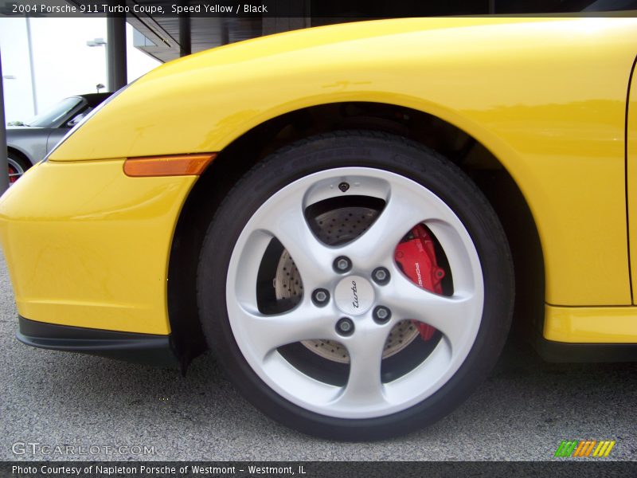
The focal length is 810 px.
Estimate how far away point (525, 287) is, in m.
1.69
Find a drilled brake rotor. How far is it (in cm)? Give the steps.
Pixel: (333, 236)
Edges: (318, 215), (349, 362)
Span in pixels = √((349 - 318)² + (362 - 215)²) = 150 px
Real span ≈ 32.1 cm
Depth = focal length · real span / span in pixels = 810 · 32.1 / 150 = 173.3 cm
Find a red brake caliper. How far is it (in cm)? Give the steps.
Pixel: (420, 267)
Edges: (414, 227), (431, 337)
Span in pixels = √((431 - 414)² + (337 - 227)²) = 111 px
Real span ≈ 23.0 cm
Depth = focal length · real span / span in pixels = 810 · 23.0 / 111 = 167.8 cm
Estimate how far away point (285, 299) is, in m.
1.75
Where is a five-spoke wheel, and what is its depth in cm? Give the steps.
Pixel: (355, 287)
Edges: (200, 270), (510, 301)
Span in pixels = √((510 - 200)² + (301 - 270)²) = 312 px
Real span ≈ 62.1 cm
Depth = focal length · real span / span in pixels = 810 · 62.1 / 312 = 161.2 cm
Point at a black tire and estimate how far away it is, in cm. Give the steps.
Pixel: (376, 159)
Edges: (201, 250), (512, 298)
Span in pixels = √((512 - 201)² + (298 - 250)²) = 315 px
Real span ≈ 61.9 cm
Depth = focal length · real span / span in pixels = 810 · 61.9 / 315 = 159.2 cm
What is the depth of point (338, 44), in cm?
159.5
